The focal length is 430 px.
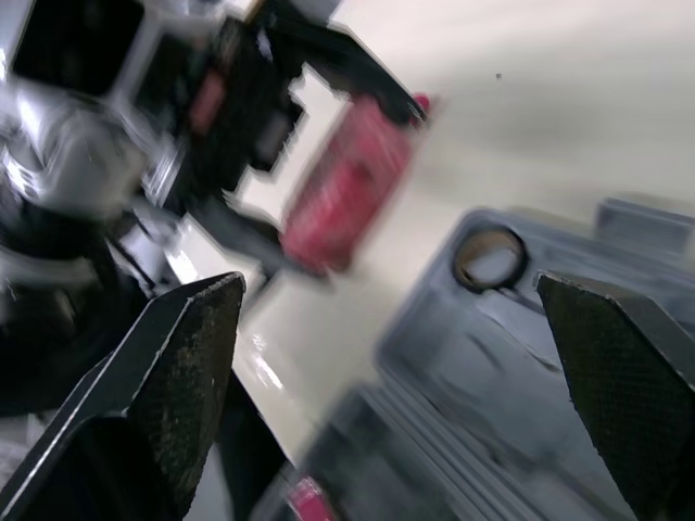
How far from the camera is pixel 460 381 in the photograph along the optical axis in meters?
0.222

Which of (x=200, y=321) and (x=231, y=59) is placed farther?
(x=231, y=59)

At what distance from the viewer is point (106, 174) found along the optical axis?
0.234m

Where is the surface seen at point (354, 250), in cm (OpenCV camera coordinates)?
(0.2, -0.4, 13.7)

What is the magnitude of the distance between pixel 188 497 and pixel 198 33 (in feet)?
0.504

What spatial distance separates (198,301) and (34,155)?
0.696ft

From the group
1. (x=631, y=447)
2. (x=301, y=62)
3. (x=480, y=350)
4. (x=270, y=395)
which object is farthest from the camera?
(x=270, y=395)

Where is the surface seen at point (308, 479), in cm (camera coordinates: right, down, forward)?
(-2.4, 13.1, 25.5)

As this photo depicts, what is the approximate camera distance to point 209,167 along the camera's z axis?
0.170 meters

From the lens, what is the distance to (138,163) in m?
0.242

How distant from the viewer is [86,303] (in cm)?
30.9

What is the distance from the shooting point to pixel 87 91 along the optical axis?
0.520 ft

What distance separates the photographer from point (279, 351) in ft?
1.174

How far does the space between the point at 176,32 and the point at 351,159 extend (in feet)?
0.283

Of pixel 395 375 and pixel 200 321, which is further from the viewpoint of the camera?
pixel 395 375

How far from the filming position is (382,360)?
0.255 meters

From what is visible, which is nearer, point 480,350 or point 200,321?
point 200,321

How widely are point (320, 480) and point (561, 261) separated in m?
0.186

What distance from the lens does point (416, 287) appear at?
0.260m

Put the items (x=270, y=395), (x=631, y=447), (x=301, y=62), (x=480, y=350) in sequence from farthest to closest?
(x=270, y=395), (x=480, y=350), (x=301, y=62), (x=631, y=447)

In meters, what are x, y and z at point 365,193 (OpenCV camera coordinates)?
(0.005, -0.021, 0.127)

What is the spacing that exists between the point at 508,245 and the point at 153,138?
183 mm
